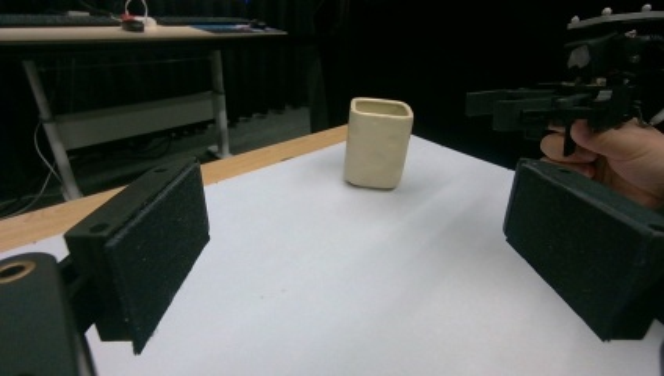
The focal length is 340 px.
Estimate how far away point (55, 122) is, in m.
1.34
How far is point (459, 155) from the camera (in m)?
0.61
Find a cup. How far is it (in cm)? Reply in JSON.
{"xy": [378, 143], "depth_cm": 44.0}
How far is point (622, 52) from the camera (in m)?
0.27
